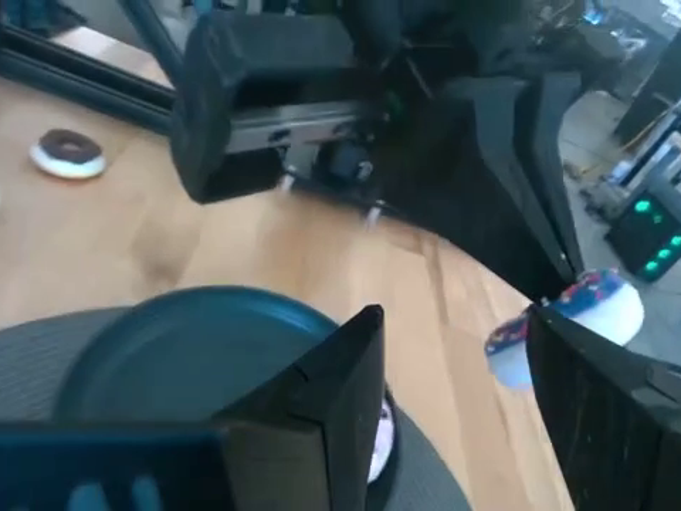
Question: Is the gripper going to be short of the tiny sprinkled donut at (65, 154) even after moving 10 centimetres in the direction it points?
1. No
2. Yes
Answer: 2. Yes

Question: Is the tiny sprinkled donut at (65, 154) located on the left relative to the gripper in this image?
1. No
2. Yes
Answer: 2. Yes

